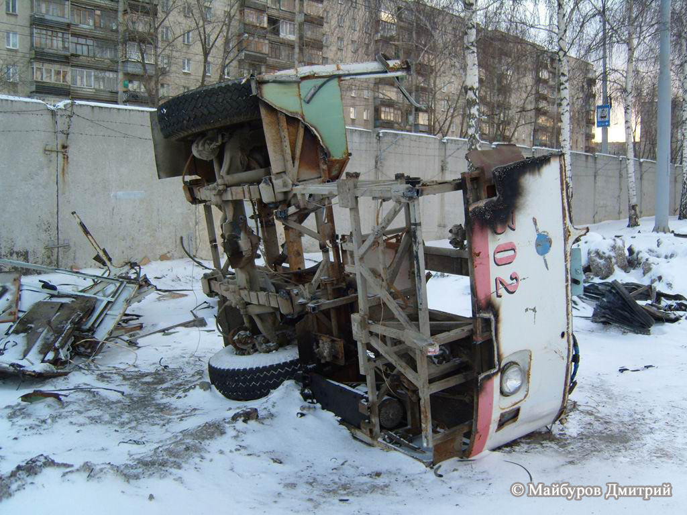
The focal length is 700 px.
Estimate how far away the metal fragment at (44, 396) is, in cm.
537.0
